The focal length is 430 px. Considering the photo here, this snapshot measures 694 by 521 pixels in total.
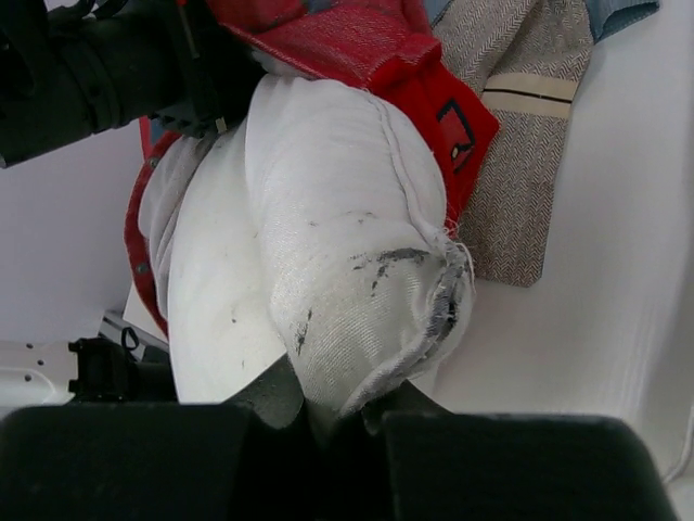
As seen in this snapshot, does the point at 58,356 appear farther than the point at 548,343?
Yes

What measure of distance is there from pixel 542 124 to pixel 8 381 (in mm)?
536

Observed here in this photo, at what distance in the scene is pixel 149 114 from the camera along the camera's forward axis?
0.840 ft

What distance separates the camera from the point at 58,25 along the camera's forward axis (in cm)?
20.0

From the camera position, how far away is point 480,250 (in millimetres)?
341

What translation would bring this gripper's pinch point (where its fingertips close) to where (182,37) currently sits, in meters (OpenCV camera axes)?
(-0.088, -0.147, 0.086)

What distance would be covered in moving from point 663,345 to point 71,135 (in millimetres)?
362

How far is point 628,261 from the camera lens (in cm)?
27.7

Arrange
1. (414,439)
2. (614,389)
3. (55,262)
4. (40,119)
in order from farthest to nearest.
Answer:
(55,262), (614,389), (40,119), (414,439)

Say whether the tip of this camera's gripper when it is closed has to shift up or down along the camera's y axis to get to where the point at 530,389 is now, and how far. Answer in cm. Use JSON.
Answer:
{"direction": "down", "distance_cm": 6.9}

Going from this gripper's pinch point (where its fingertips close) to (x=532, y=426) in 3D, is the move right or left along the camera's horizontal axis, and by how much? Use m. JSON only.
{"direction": "right", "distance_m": 0.018}

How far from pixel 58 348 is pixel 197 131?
0.34 metres

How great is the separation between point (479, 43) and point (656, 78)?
0.12 m

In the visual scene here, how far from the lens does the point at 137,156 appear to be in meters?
0.81

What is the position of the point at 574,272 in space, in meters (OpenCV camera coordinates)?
(0.160, 0.006, 0.298)

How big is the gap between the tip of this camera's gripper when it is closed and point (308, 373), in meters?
0.06

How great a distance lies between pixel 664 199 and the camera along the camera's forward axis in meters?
0.27

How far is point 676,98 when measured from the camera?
0.27 meters

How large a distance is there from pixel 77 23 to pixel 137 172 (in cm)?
65.9

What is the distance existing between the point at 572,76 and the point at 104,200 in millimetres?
769

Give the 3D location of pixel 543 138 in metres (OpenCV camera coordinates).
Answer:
(0.147, -0.094, 0.316)

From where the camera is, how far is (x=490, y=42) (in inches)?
12.25

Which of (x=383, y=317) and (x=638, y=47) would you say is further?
(x=638, y=47)

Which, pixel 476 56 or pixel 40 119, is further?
pixel 476 56

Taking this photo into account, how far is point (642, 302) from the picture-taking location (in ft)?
0.88

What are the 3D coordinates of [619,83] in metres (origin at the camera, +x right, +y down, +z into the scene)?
(0.193, -0.128, 0.297)

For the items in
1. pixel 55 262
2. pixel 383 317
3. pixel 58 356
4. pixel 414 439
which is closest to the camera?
pixel 414 439
